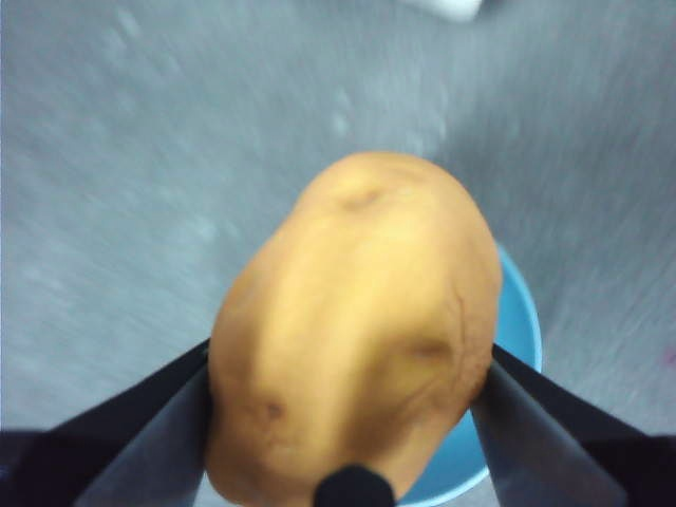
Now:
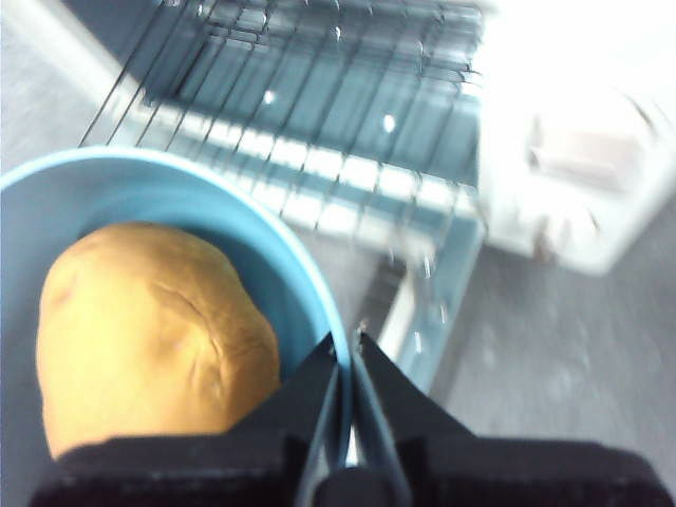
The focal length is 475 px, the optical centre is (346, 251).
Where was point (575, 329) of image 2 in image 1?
[444, 101]
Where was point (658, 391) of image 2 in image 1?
[517, 171]
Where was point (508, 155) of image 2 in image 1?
out of view
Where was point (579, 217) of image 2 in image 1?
out of view
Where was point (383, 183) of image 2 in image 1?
out of view
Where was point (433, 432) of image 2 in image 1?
on the gripper
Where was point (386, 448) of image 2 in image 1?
on the gripper
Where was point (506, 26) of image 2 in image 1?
out of view
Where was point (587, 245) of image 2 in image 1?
out of view
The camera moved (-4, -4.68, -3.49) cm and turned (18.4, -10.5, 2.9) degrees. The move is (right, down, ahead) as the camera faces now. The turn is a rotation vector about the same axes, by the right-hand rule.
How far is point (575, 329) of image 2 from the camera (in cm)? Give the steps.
Same point in image 1: (444, 101)
Lens distortion: small
Corrected for the turn = (444, 101) rotated by (-18.4, 10.5, -2.9) degrees = (528, 248)
Shift in y = 248 - 329 = -81 px
Pixels from centre = 248 - 251 = -3 px
Depth = (focal length * move down - pixels from centre * move ahead) / shift = (475 * (-4.68) - (-3) * (-3.49)) / (-81) = (-2223 - 10.47) / (-81) = -2233.47 / (-81) = 27.6 cm
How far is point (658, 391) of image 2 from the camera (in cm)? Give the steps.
Same point in image 1: (517, 171)
Lens distortion: small
Corrected for the turn = (517, 171) rotated by (-18.4, 10.5, -2.9) degrees = (622, 313)
Shift in y = 313 - 391 = -78 px
Pixels from centre = 313 - 251 = 62 px
Depth = (focal length * move down - pixels from centre * move ahead) / shift = (475 * (-4.68) - 62 * (-3.49)) / (-78) = (-2223 - (-216.38)) / (-78) = -2006.62 / (-78) = 25.7 cm
